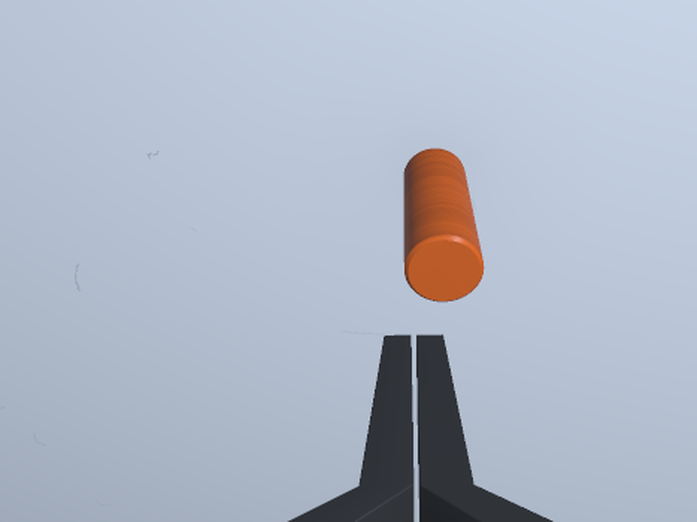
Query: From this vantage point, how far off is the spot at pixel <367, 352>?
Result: Roughly 20.9 cm.
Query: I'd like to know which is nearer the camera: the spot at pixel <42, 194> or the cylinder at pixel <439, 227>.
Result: That's the cylinder at pixel <439, 227>.
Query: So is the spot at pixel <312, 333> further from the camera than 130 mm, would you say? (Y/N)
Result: Y
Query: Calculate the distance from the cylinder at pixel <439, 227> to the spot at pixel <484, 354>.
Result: I get 8.5 cm.
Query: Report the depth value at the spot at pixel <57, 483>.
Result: The spot at pixel <57, 483> sits about 25.1 cm away.
